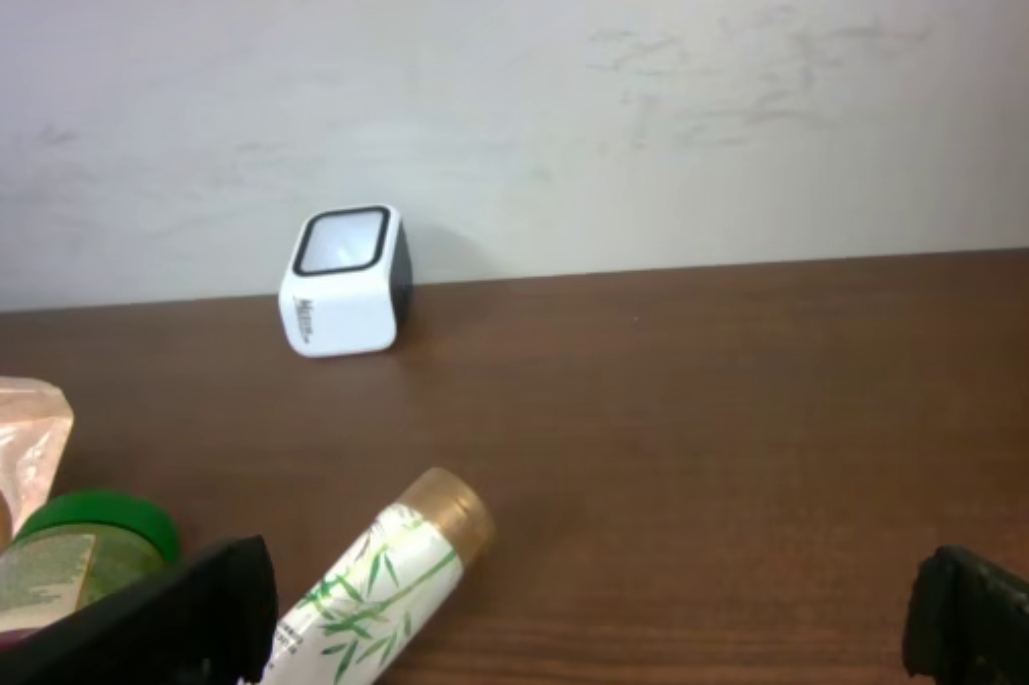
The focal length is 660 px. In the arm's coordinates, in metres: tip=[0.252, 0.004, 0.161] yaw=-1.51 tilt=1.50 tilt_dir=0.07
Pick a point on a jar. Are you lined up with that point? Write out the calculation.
Jar: pixel (94, 541)
Going straight down, the gripper lands: below the picture
Gap right in the picture: about -0.223 m
Gap up in the picture: about 0.138 m
Picture right, in the arm's axes = (cos(yaw), sin(yaw)) = (cos(-1.51), sin(-1.51)) = (0.061, -0.998)
Picture up, in the arm's axes = (-sin(yaw), cos(yaw)) = (0.998, 0.061)
Move = gap right * picture right + gap up * picture up = -0.223 * (0.061, -0.998) + 0.138 * (0.998, 0.061) = (0.124, 0.231) m
Goal = tip + move = (0.252, 0.004) + (0.124, 0.231) = (0.376, 0.235) m
Length of the move = sqrt(0.124^2 + 0.231^2) = 0.262 m
Lined up (within 0.02 m)? 0.262 >= 0.02, so no
